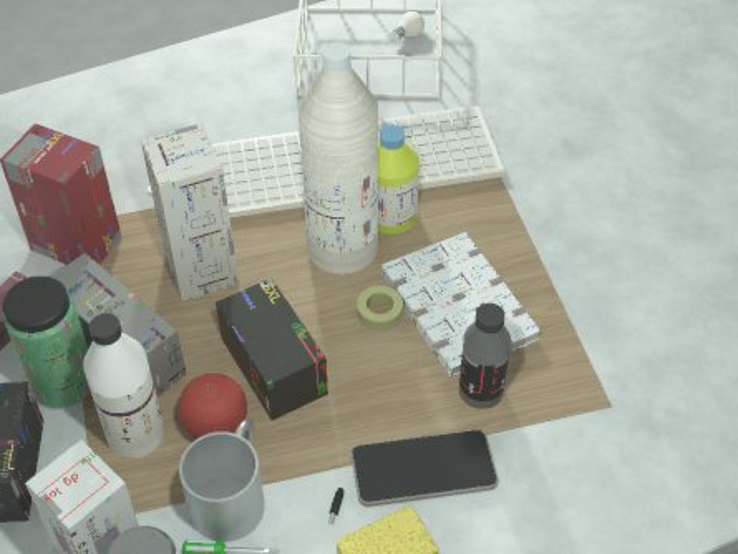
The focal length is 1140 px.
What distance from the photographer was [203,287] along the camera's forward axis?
4.461 ft

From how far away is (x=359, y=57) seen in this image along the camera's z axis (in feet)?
5.056

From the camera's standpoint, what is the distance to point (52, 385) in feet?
4.027

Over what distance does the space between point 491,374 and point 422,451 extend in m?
0.112

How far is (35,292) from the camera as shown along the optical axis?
1176 mm

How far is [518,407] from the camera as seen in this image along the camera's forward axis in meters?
1.269

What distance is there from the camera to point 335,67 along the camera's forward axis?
1176mm

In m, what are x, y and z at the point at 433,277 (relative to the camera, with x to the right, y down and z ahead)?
(0.077, 0.001, 1.365)

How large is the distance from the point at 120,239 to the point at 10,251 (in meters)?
0.139

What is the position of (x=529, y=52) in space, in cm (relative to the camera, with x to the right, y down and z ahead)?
(23.4, -32.7, 165.8)

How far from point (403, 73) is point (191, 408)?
604 mm

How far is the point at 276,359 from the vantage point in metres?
1.223

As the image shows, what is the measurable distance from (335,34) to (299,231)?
0.399 meters

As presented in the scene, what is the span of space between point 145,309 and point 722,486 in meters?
0.641

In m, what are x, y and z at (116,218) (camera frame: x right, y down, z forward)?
(-0.313, -0.073, 1.400)

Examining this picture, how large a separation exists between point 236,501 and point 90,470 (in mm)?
144

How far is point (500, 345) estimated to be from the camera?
1.190 m

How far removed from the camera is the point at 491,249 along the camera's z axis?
4.644 ft
